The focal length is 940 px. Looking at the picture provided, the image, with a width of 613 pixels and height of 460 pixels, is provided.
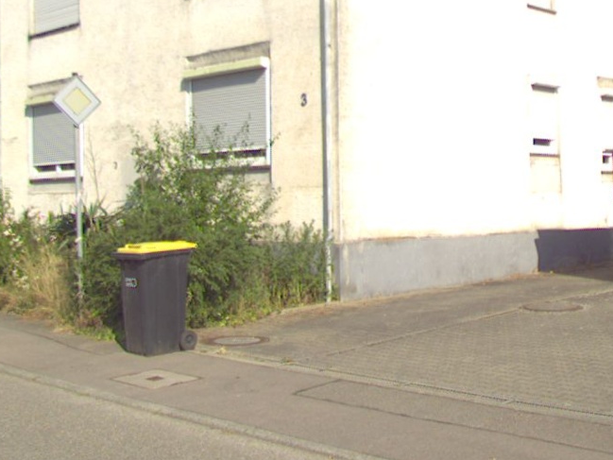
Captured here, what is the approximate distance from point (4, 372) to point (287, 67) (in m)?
5.98

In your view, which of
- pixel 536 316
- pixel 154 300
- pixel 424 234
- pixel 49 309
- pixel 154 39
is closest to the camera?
pixel 154 300

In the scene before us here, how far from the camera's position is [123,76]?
54.2 feet

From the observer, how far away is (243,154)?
14191mm

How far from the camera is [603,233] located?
1756cm

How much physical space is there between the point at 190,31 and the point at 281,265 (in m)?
4.57

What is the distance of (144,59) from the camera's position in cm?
1603

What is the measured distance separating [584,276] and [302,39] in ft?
21.6

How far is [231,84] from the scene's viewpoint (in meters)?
14.4

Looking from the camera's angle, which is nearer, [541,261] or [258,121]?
[258,121]

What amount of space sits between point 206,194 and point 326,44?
2.63 m

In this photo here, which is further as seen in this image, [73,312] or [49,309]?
[49,309]

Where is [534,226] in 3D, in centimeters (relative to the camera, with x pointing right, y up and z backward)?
(393, 7, -1592)

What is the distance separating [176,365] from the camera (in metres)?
9.30

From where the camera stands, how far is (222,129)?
575 inches

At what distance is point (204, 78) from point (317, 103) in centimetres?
244

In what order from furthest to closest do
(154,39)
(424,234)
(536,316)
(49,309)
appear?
(154,39) > (424,234) > (49,309) > (536,316)

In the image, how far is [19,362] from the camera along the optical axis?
9912 mm

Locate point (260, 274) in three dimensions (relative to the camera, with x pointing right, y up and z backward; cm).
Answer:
(-58, -56, -1242)

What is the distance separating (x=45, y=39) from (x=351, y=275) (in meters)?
8.93

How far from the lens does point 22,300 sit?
44.5 ft

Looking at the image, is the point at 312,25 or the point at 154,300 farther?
the point at 312,25

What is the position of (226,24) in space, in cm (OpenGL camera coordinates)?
(-120, 306, -1447)
